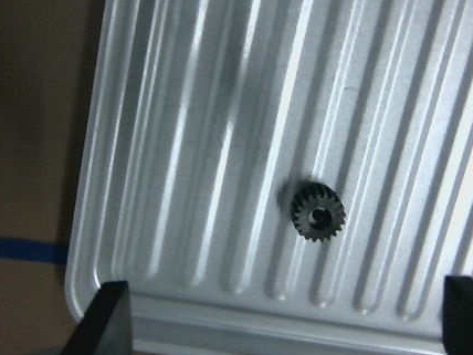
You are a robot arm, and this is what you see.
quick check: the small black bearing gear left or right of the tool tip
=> right
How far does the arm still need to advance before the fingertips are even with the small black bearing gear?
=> 2.1 inches
